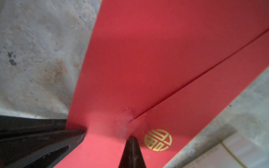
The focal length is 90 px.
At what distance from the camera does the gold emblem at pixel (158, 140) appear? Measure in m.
0.090 m from the camera.
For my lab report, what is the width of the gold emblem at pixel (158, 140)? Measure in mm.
Best guess: 26 mm.
